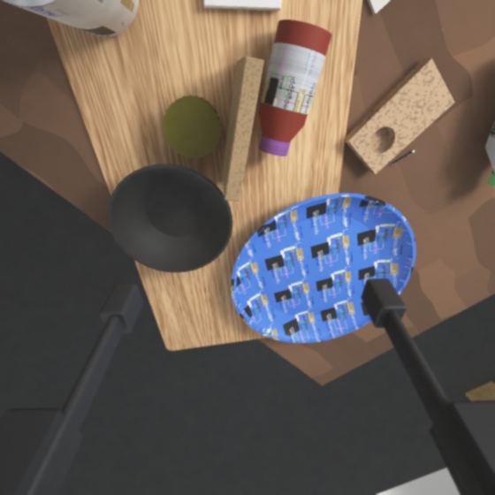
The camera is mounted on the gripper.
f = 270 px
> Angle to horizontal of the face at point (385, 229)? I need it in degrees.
approximately 26°
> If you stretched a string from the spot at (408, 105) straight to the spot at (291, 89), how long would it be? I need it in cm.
approximately 13.8 centimeters
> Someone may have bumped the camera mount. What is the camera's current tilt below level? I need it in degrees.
approximately 57°
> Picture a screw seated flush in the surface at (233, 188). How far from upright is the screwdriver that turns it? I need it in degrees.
approximately 0°
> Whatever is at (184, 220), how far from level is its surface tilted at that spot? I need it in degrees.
approximately 0°
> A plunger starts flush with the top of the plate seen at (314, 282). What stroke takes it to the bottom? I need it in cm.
approximately 2.3 centimeters
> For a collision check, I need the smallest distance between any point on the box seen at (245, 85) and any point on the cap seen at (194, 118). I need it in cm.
approximately 0.8 centimeters
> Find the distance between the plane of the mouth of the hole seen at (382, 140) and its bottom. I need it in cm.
approximately 1.1 centimeters
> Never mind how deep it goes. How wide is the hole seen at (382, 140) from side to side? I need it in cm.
approximately 2.8 centimeters
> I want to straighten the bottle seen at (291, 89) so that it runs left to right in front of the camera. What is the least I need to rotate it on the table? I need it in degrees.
approximately 77°
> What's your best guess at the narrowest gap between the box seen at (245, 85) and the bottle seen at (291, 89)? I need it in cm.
approximately 1.2 centimeters
